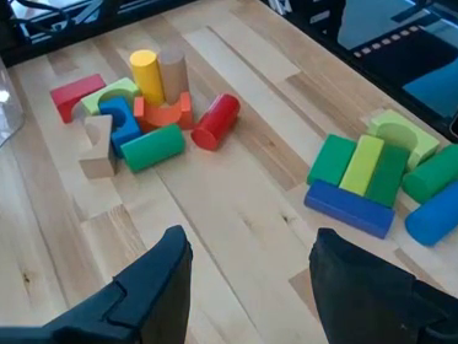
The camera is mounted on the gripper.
Determine the length of the green cylinder at (155, 146). Give it in cm.
=> 6 centimetres
Before I pick it up, is the green cylinder at (155, 146) wider than 6 centimetres? (Y/N)
=> N
From the green cylinder at (155, 146), how far is the red cylinder at (215, 123)? Give it in cm.
=> 7 centimetres
